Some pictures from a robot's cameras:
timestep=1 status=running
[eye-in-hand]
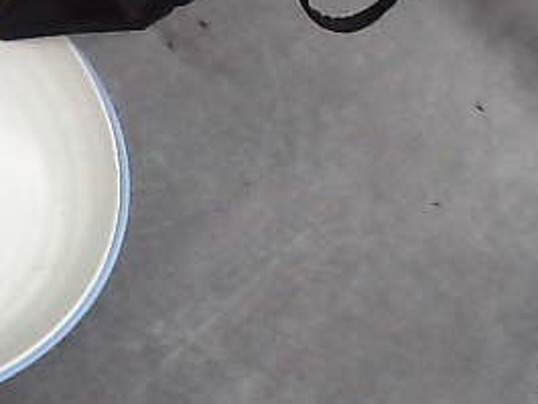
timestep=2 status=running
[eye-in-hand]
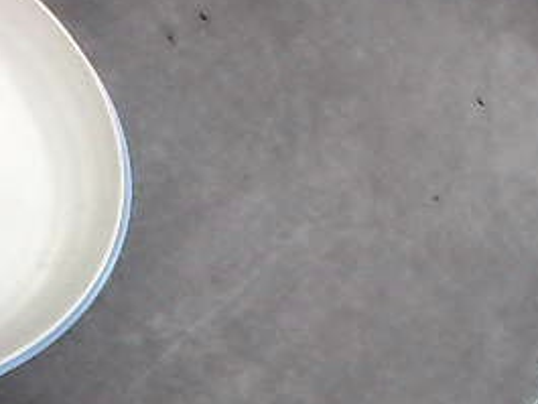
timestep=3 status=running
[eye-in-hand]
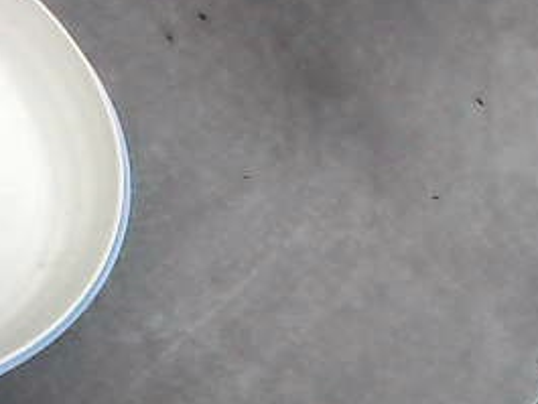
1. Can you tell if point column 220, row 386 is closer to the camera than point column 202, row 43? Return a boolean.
True
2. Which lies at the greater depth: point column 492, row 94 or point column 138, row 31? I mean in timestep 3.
Point column 492, row 94
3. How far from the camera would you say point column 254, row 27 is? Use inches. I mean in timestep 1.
19.3 inches
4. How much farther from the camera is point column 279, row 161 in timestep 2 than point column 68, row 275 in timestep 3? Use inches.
5.4 inches
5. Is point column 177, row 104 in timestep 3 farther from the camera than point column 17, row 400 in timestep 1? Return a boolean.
True
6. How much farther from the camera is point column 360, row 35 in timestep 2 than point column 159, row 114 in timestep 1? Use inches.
3.0 inches
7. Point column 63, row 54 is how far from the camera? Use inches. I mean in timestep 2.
13.8 inches
